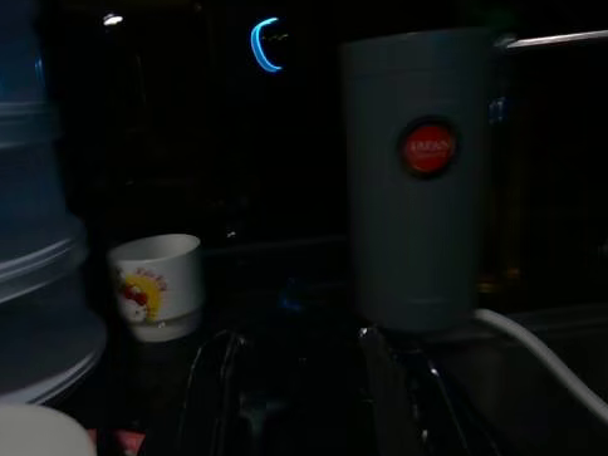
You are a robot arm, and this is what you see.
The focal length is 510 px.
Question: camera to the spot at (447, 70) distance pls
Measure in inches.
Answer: 15.3 in

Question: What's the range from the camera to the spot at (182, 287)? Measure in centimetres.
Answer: 45.4 cm

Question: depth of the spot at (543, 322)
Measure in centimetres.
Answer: 50.3 cm

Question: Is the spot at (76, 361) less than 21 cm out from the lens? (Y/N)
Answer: N

